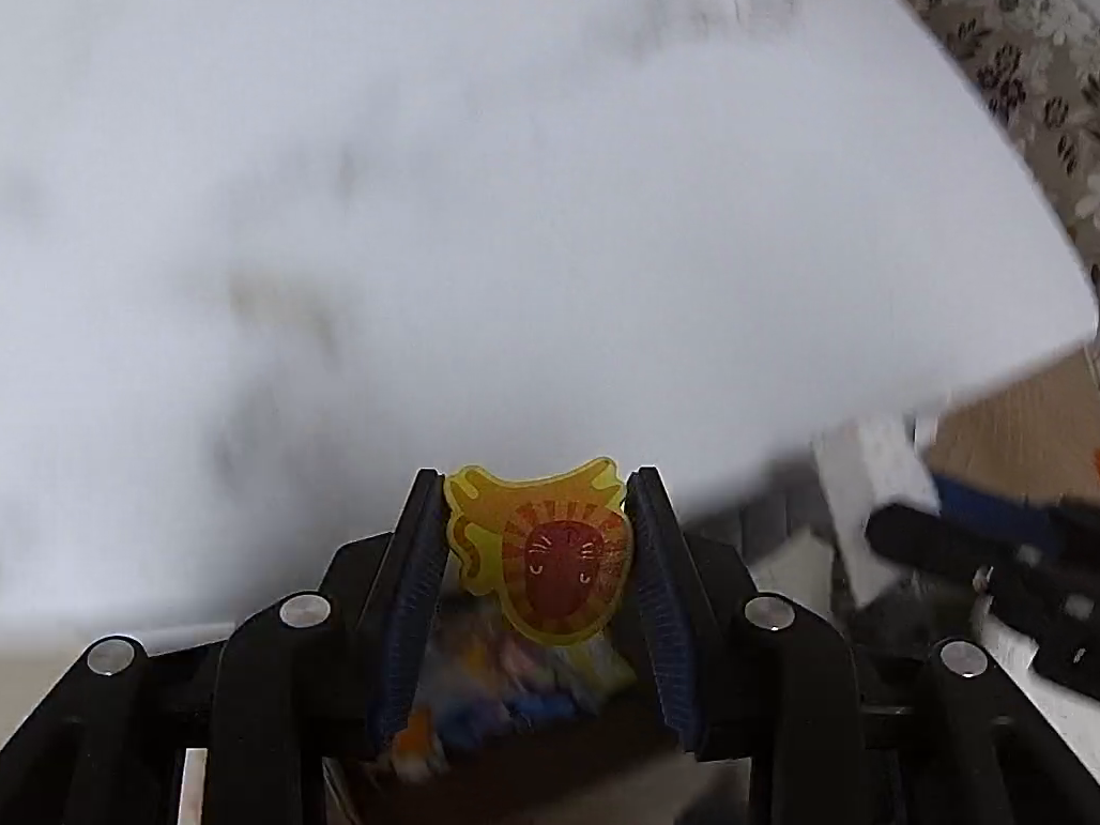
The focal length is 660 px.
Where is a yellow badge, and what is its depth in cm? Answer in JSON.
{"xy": [550, 543], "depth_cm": 10.1}
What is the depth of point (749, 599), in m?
0.08
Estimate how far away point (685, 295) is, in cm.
24.5
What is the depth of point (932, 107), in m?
0.44
